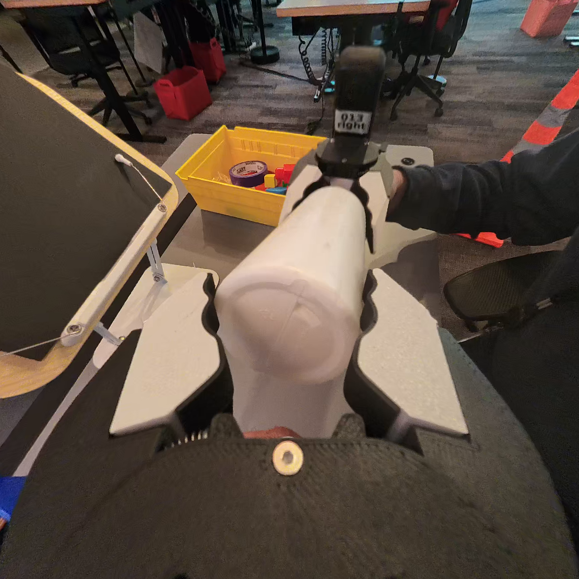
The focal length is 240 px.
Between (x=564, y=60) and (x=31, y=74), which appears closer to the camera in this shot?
(x=564, y=60)

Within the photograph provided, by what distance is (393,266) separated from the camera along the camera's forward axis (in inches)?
18.81

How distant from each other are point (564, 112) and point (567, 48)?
319.4 cm

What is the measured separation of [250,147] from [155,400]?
0.697 metres

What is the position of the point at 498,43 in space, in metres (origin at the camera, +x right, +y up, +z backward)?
(2.413, 2.841, -2.803)

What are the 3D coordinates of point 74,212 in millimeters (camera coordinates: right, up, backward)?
(-258, 92, -291)

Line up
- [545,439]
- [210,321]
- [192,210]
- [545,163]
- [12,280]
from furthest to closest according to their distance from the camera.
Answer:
1. [192,210]
2. [545,163]
3. [545,439]
4. [12,280]
5. [210,321]

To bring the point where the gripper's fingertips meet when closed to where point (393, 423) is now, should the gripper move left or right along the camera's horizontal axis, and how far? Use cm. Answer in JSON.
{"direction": "right", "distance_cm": 2.6}

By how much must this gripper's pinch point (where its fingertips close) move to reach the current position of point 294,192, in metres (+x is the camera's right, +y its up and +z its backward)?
(0.005, 0.094, -0.119)

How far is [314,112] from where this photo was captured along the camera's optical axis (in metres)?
2.273

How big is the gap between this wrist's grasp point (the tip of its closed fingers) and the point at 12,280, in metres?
0.295

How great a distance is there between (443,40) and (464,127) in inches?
23.76

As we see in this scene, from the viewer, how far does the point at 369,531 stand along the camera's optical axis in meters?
0.040

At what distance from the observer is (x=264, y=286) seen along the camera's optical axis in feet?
0.330

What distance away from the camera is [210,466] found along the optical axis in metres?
0.048

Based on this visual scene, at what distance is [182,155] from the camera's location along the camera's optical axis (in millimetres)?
751

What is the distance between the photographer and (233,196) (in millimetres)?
513

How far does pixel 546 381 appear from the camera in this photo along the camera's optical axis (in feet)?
0.889

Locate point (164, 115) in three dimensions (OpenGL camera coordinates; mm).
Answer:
(-1262, 1763, -2459)

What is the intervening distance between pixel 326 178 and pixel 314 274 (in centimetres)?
23.6

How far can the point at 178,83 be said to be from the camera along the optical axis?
7.874 feet

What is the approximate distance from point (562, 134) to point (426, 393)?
2.775 m

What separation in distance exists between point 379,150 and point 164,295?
0.432 m

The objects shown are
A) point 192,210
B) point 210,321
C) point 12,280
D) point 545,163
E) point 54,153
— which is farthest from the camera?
point 192,210

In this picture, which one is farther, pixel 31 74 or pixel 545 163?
pixel 31 74

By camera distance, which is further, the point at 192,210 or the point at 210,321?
the point at 192,210

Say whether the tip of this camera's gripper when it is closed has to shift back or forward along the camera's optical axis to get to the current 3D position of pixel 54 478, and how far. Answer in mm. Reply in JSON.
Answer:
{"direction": "back", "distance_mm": 93}
